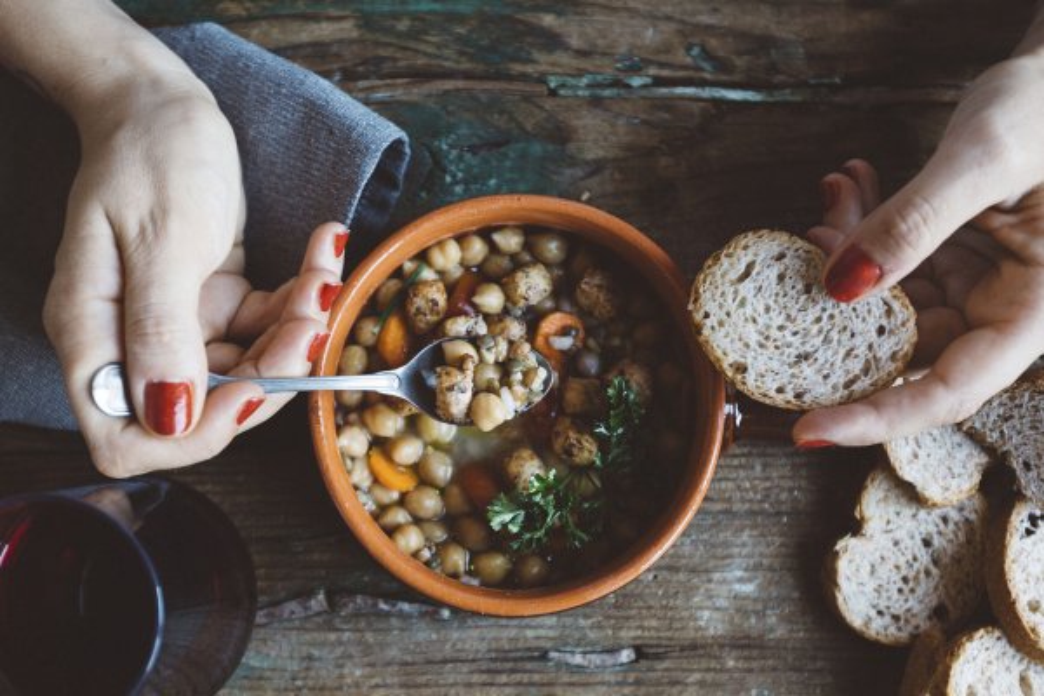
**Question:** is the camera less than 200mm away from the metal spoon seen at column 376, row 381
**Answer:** No

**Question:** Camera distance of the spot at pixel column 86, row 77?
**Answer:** 515mm

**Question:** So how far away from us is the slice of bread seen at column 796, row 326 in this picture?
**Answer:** 526mm

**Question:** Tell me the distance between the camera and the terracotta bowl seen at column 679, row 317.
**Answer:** 536mm

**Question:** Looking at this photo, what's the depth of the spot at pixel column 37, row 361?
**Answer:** 539mm

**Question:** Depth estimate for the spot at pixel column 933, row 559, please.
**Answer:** 552mm

